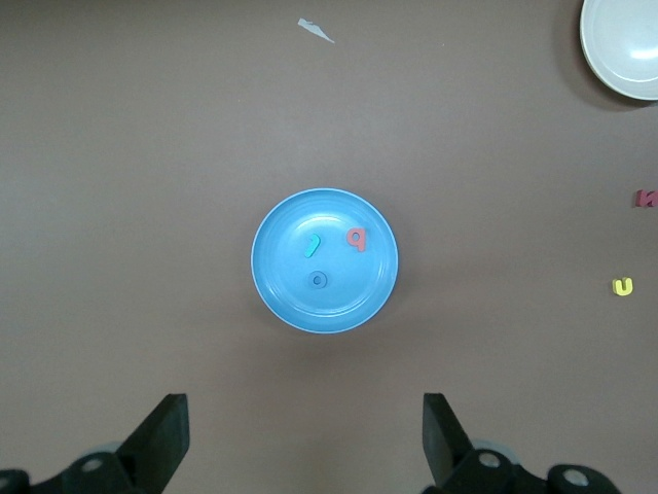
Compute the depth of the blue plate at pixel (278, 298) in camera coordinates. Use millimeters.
I'd say 551 mm.
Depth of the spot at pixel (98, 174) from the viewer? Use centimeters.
Somewhere near 54.5 cm.
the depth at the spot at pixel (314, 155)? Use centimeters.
About 54.3 cm from the camera.
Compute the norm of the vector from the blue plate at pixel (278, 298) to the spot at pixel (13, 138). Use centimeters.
That's roughly 42.1 cm.
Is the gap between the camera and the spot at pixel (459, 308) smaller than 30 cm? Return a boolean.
False
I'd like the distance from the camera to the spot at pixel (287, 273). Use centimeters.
Close to 55.2 cm.
